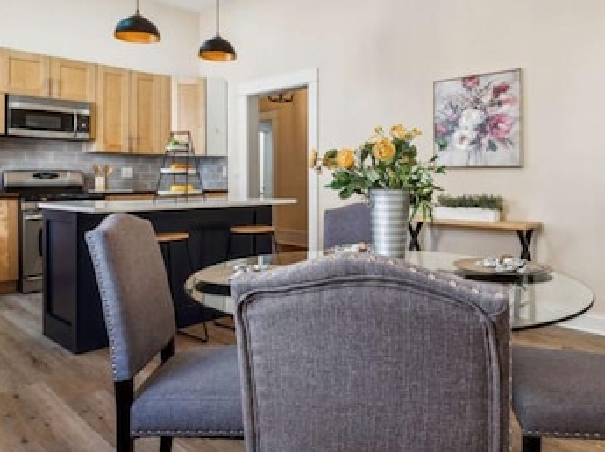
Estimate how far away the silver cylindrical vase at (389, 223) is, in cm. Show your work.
Opposite edges: (390, 189), (386, 257)
True size ≈ 25.1 cm
Size in pixels = √((390 − 386)² + (257 − 189)²) = 68 px
Focal length ≈ 490 px
Distance = focal length × true size / size in pixels = 490 × 25.1 / 68 = 180.9 cm
